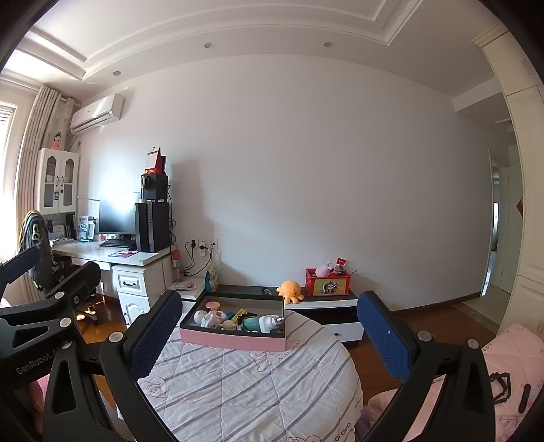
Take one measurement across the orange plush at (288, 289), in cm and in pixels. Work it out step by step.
Actual span ≈ 18.5 cm
Edge pixels: (284, 281), (297, 303)
Span in the image = √((297 − 284)² + (303 − 281)²) = 26 px
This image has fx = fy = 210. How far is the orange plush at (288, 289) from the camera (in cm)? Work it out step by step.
Distance = focal length × actual span ÷ span in the image = 210 × 18.5 ÷ 26 = 149.4 cm
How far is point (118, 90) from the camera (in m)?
1.555
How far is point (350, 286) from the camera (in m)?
1.743
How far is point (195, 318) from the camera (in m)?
0.517
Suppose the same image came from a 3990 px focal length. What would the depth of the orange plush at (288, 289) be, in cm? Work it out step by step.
Distance = focal length × actual span ÷ span in the image = 3990 × 18.5 ÷ 26 = 2839.0 cm
